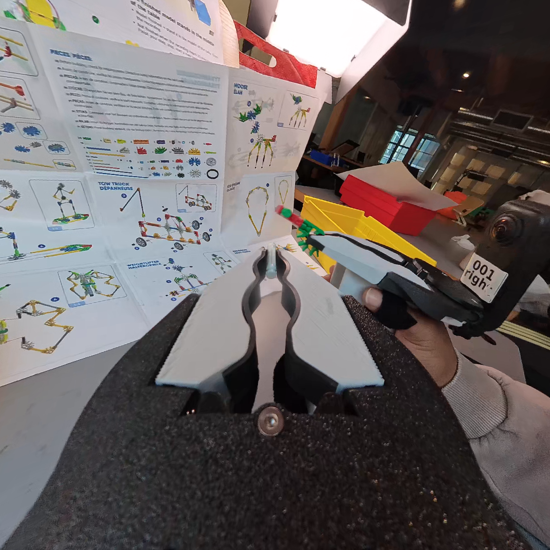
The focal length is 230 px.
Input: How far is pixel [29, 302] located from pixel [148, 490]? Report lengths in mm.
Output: Roughly 303 millimeters.
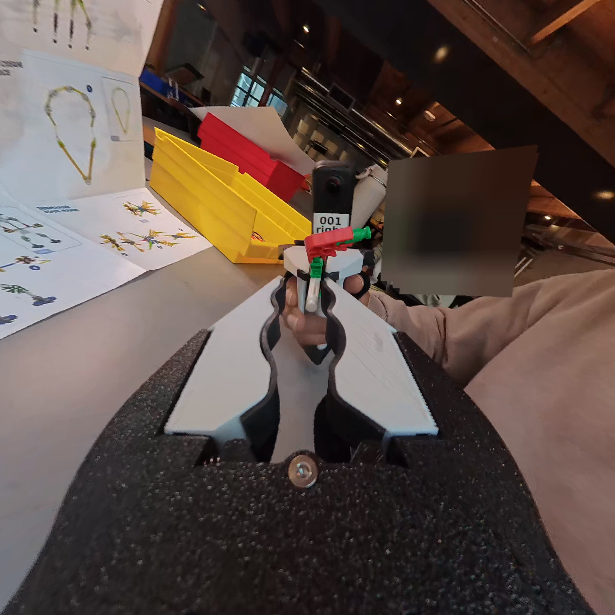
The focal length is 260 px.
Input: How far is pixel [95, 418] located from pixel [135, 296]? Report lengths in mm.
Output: Roughly 134 millimeters.
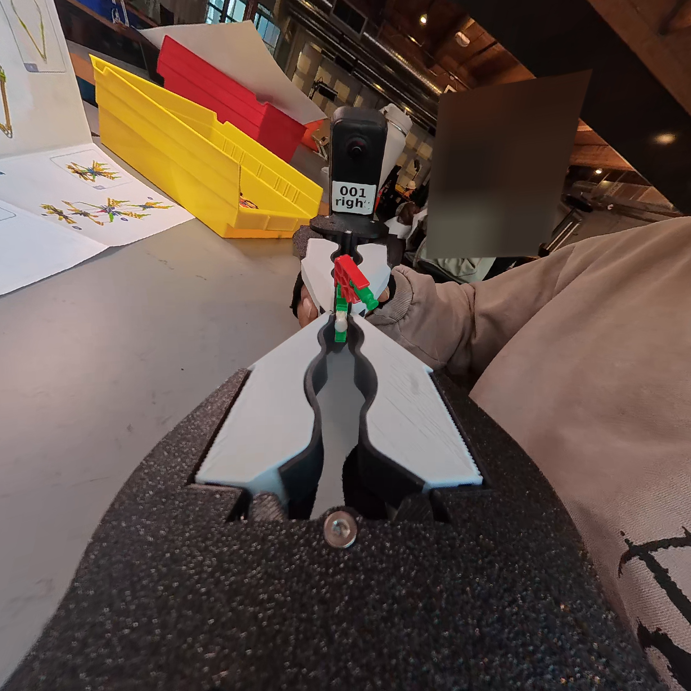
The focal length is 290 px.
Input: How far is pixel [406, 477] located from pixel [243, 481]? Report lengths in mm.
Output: Roughly 36 millimeters.
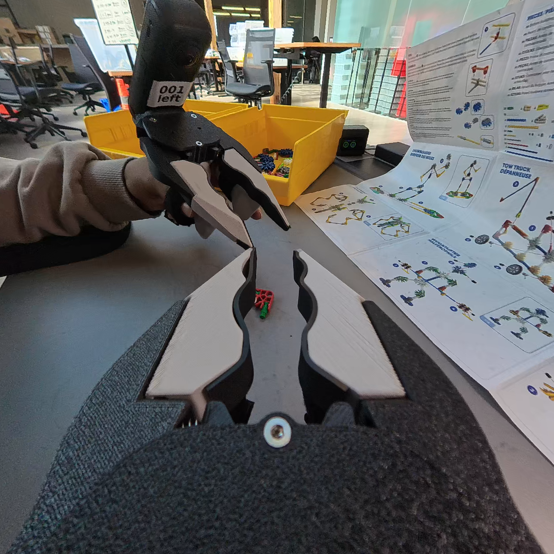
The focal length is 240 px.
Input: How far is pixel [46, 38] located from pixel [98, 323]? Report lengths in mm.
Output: Roughly 7209 millimeters.
